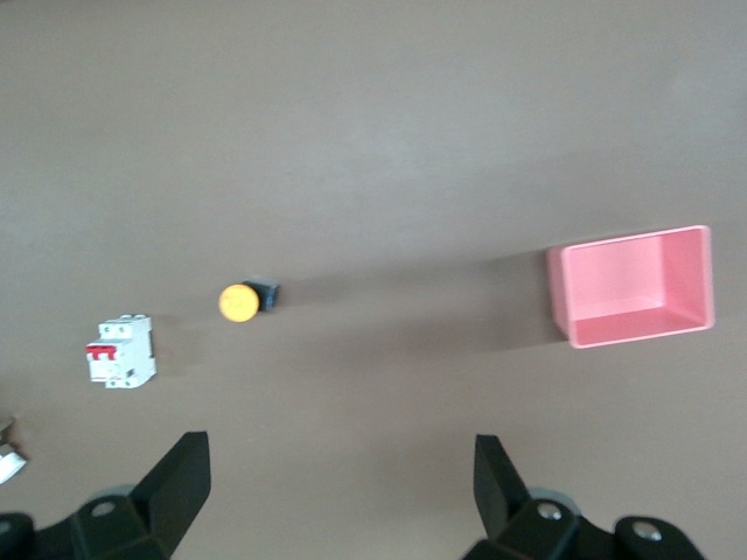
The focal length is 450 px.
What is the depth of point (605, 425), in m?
0.55
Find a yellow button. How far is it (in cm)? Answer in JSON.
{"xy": [239, 300], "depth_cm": 46.2}
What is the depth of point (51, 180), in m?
0.53
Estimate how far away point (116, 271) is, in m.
0.54
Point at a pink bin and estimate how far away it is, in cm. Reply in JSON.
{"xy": [628, 288], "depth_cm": 52.6}
